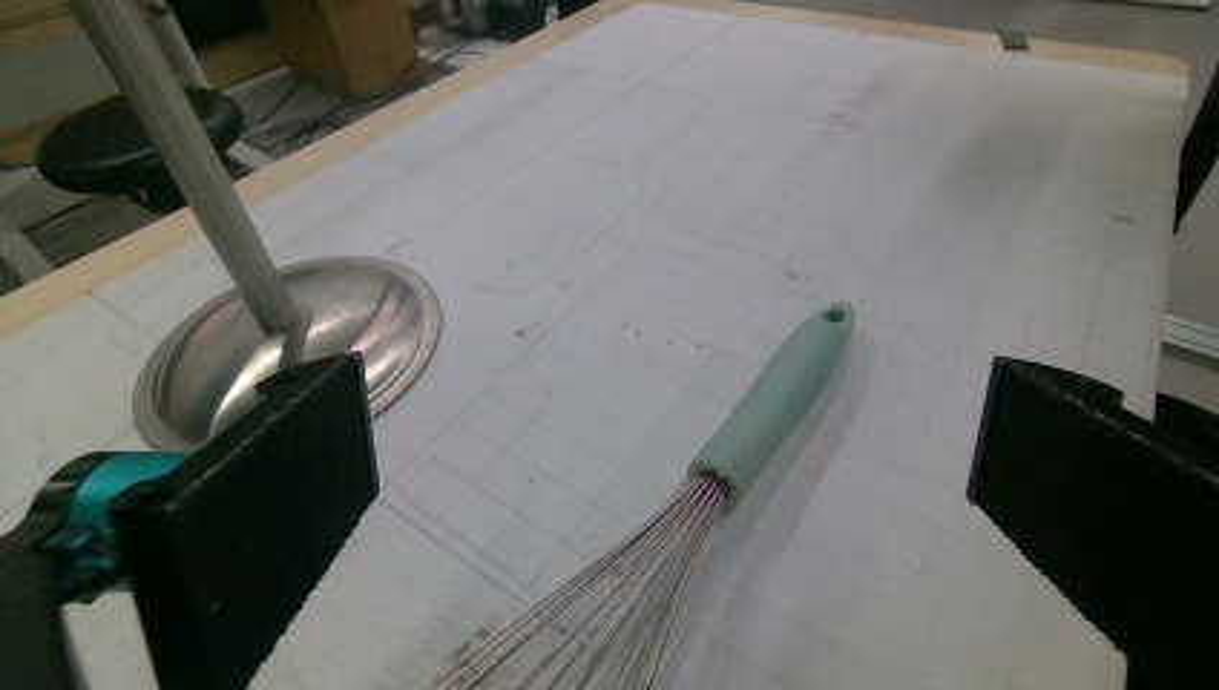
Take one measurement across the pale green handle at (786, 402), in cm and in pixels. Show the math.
True size ≈ 2.3 cm
Endpoints: (757, 380), (803, 415)
Size in pixels = √((803 − 757)² + (415 − 380)²) = 58 px
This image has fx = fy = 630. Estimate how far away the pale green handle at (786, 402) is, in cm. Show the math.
Depth = focal length × true size / size in pixels = 630 × 2.3 / 58 = 25.0 cm
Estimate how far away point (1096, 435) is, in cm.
6.9
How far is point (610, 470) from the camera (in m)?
0.25
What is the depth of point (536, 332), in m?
0.32
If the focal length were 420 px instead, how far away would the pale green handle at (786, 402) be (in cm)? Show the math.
Depth = focal length × true size / size in pixels = 420 × 2.3 / 58 = 16.7 cm
